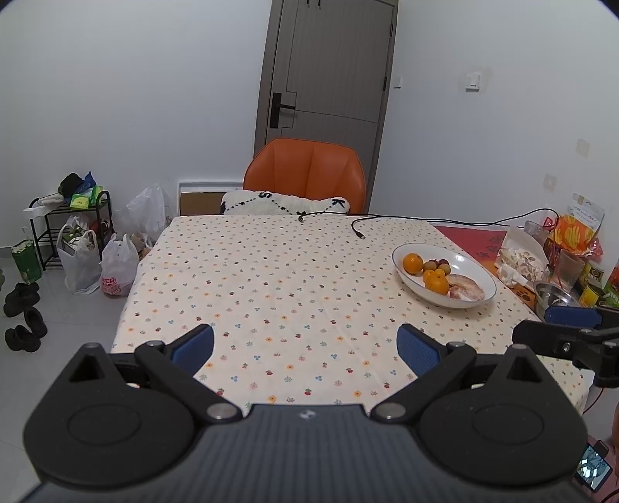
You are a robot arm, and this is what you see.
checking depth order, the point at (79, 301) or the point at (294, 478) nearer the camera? The point at (294, 478)
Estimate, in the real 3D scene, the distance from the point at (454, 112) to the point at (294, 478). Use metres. Approx. 1.571 m
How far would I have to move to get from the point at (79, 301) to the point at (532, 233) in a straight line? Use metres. Approx. 2.123 m
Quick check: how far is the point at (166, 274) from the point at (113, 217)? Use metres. Approx. 1.410 m
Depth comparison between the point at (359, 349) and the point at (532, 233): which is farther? The point at (532, 233)
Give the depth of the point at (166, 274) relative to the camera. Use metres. Approx. 0.422 m
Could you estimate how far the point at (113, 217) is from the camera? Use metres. Approx. 1.434 m
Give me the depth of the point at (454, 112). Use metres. Approx. 1.182 m
